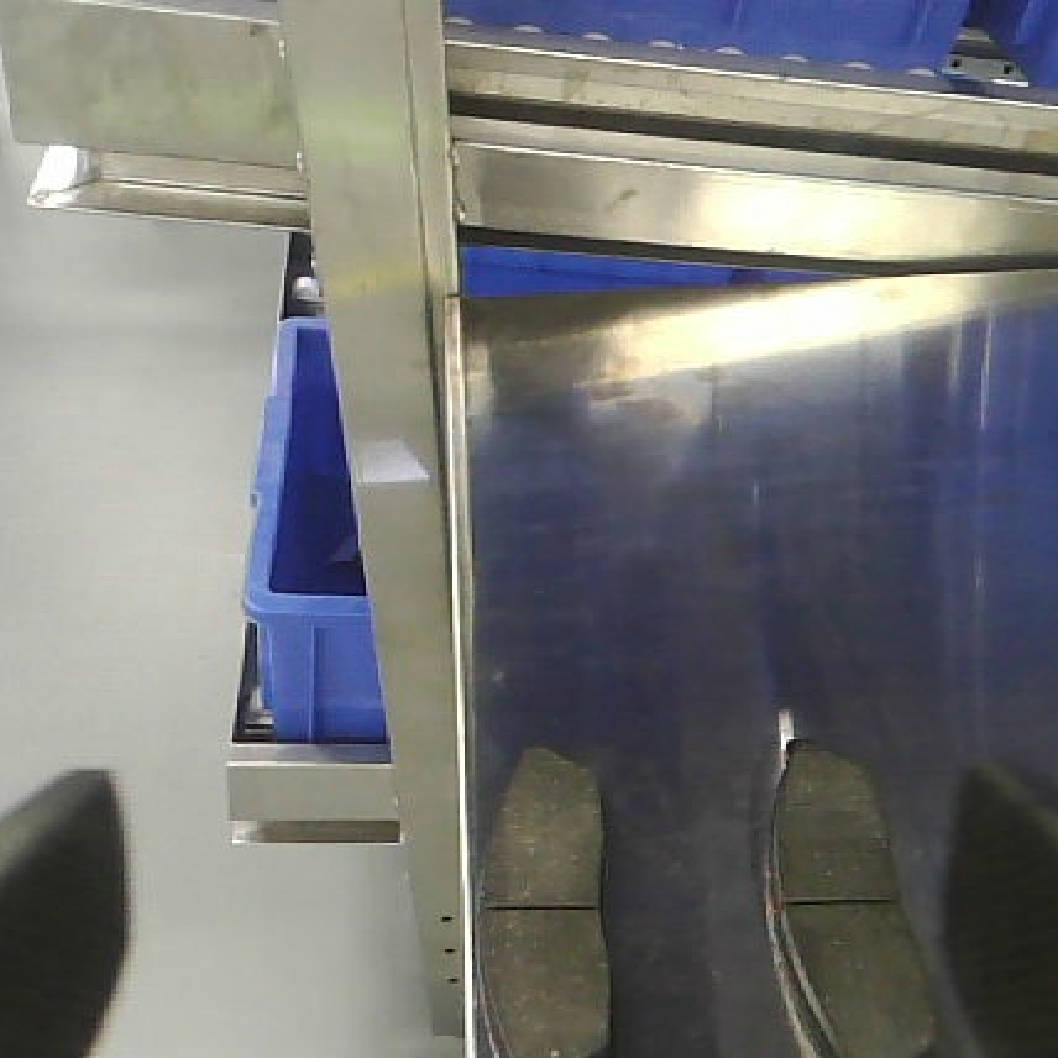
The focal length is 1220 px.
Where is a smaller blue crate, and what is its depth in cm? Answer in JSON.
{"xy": [307, 604], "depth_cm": 80.3}
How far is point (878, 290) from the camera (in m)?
0.57
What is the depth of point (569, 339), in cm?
54.1
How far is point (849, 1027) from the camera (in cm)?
30.4
